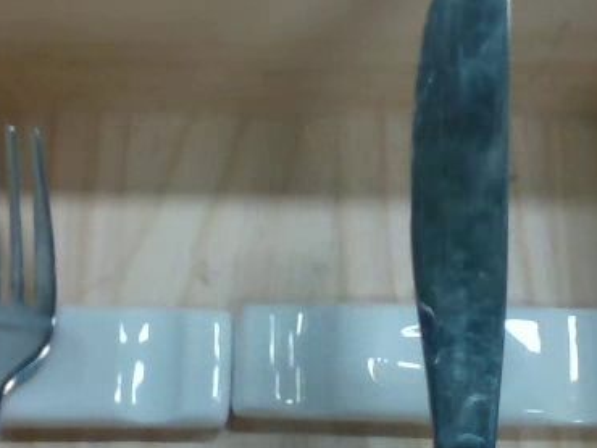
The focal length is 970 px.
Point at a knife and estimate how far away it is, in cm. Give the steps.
Position in the image: (462, 123)
Edges: (417, 290), (506, 291)
Apparent size = √((506 − 417)² + (291 − 290)²) = 89 px
Real size ≈ 1.6 cm
Distance = focal length × real size ÷ apparent size = 970 × 1.6 ÷ 89 = 17.4 cm
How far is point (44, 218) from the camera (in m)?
0.276
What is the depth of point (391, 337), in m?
0.267
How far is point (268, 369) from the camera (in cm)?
26.5
